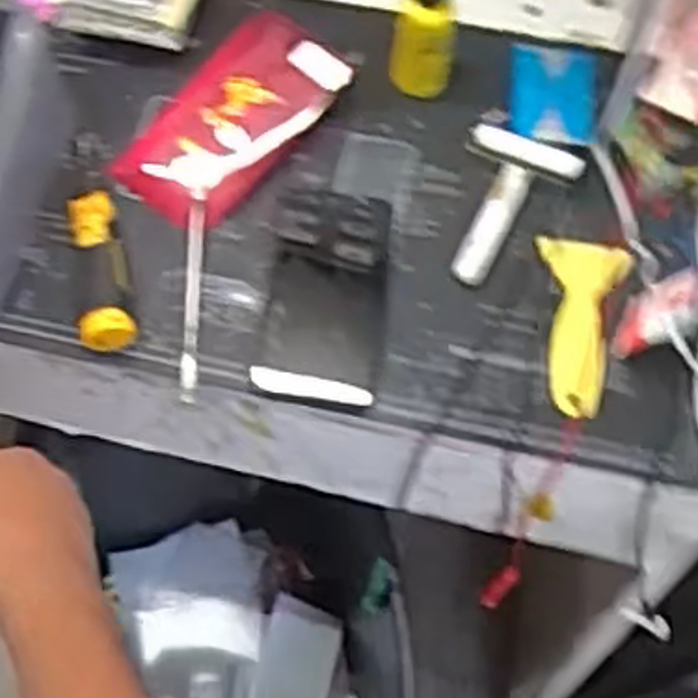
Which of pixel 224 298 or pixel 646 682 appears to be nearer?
pixel 224 298

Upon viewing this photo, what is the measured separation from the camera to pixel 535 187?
2.567 ft

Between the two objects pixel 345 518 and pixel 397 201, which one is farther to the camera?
pixel 345 518

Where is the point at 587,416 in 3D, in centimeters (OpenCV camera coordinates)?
(14.3, 4.0, 71.8)

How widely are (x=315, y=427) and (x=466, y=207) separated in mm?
178

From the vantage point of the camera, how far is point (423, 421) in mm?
704

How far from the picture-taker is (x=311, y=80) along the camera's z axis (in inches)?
31.03

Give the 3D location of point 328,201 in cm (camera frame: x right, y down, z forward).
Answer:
(-2.0, -14.6, 115.8)

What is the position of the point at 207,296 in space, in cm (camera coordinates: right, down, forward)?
(-9.0, -3.3, 73.8)

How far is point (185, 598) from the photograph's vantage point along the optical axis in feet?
4.086

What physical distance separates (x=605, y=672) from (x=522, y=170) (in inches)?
23.23

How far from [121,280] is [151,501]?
0.611 metres

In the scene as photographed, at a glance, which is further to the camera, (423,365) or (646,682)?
(646,682)

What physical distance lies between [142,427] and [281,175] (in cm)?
19.5

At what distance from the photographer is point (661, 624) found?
2.803 ft

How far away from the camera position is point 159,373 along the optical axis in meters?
0.718

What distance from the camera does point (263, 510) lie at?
50.58 inches

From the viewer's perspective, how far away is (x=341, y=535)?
4.210 ft

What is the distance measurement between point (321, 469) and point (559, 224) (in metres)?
0.225

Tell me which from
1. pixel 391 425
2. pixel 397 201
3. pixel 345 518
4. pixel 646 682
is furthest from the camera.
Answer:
pixel 345 518

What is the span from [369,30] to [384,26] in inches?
0.46

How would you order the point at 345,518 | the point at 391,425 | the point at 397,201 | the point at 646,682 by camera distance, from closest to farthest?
the point at 391,425 < the point at 397,201 < the point at 646,682 < the point at 345,518

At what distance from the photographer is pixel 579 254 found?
0.765m
